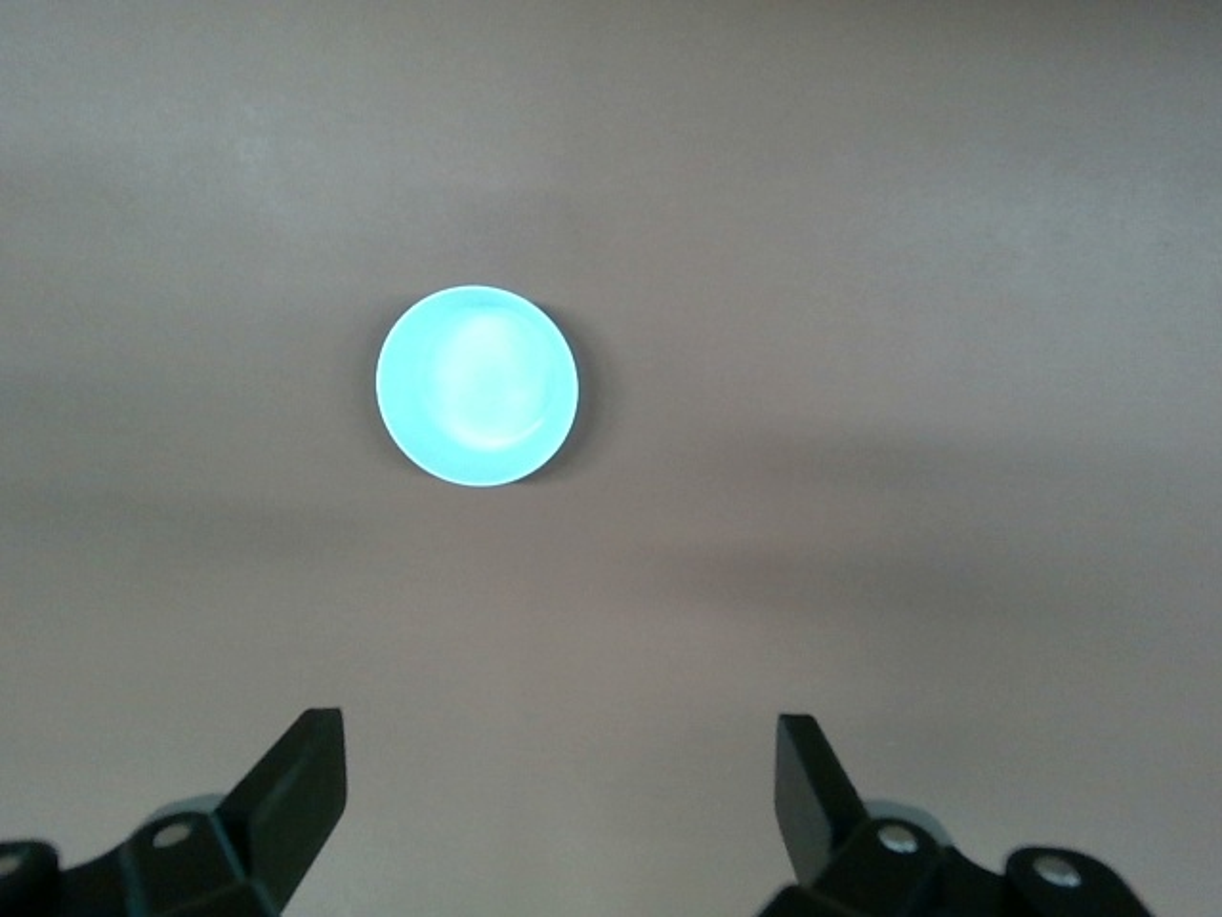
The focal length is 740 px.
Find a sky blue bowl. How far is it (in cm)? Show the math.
Position in the image: (478, 371)
Edges: (377, 386), (577, 386)
Size in pixels = 577 - 377 = 200 px
True size ~ 12.2 cm
Depth = focal length * true size / size in pixels = 740 * 12.2 / 200 = 45.1 cm
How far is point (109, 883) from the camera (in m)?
0.100
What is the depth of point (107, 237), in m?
0.460
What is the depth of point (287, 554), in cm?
50.6
